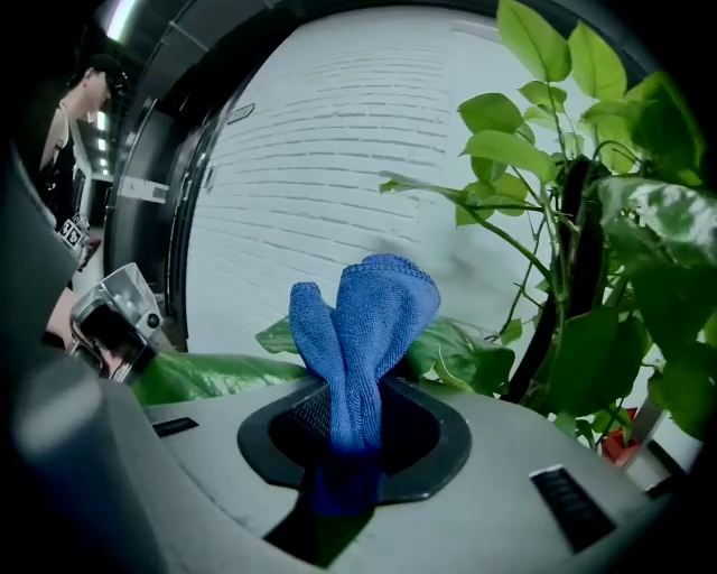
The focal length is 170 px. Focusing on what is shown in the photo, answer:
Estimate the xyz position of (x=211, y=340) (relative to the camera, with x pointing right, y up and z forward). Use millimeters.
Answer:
(-1000, -367, 917)

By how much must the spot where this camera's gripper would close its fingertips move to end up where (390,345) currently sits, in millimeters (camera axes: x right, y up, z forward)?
(25, 20, -16)

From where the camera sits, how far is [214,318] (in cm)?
87.7

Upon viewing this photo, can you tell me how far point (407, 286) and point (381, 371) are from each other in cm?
5.0

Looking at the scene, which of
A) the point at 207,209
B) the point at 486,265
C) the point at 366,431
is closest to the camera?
the point at 366,431

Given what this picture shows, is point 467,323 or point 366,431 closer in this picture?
point 366,431

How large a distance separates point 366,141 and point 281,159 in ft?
1.33

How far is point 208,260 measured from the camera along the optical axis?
856 millimetres

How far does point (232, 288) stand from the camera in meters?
0.79

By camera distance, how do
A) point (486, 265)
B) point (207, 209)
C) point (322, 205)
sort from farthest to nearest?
point (207, 209) → point (322, 205) → point (486, 265)

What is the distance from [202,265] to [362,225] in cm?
109.4

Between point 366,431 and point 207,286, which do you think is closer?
point 366,431

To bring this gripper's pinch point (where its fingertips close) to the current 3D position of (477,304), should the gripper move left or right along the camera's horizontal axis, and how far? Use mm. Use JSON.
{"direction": "right", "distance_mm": 383}

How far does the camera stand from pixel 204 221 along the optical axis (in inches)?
33.94

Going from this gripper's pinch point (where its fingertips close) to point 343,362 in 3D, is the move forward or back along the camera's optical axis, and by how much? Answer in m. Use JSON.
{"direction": "back", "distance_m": 0.019}

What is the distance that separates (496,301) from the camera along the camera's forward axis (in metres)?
0.45

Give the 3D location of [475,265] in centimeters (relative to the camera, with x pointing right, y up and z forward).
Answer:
(36.4, 6.6, 46.8)

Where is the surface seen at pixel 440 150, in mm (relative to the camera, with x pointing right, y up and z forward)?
(287, 472, 468)

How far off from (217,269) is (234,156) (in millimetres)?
703

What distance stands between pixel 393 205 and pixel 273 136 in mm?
760

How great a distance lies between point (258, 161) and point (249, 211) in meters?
0.27

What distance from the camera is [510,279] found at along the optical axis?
17.24 inches

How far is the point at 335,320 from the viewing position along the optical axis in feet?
0.31

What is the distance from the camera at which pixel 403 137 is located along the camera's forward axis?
0.50m

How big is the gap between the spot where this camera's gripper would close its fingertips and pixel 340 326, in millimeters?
33

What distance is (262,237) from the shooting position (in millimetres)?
700

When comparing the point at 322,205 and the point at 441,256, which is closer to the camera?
the point at 441,256
